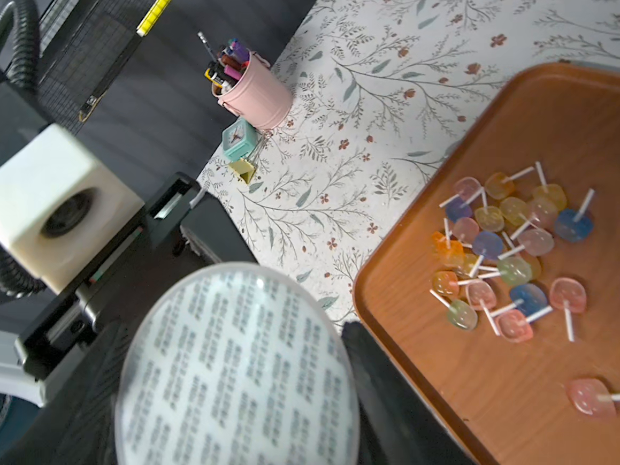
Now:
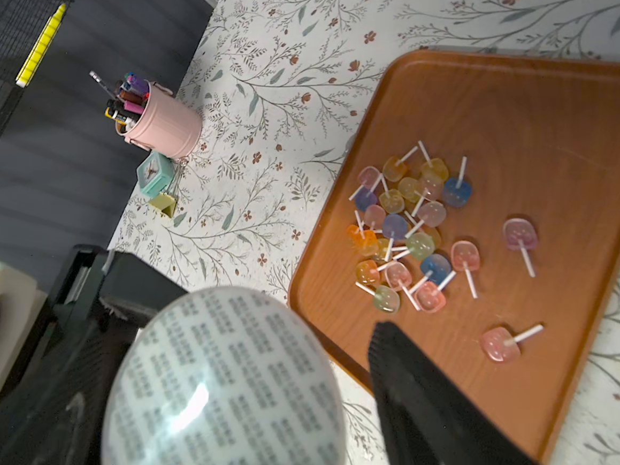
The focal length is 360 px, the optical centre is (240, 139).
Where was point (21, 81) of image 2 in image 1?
[141, 31]
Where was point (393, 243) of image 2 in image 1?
[482, 261]
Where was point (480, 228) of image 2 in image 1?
[594, 270]
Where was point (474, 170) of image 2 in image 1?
[601, 207]
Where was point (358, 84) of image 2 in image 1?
[474, 89]
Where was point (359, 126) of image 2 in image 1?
[466, 133]
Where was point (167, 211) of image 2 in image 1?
[244, 177]
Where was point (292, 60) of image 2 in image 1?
[401, 52]
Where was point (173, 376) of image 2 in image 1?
moved
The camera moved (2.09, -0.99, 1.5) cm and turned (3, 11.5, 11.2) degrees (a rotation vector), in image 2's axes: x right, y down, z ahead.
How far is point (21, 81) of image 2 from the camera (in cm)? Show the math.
Same point in image 1: (141, 31)
Lens distortion: small, but non-square pixels can throw off triangulation
Depth by eye ≈ 47.8 cm
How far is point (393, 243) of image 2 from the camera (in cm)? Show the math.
Same point in image 1: (482, 261)
Lens distortion: small, but non-square pixels can throw off triangulation
Depth by eye ≈ 33.9 cm
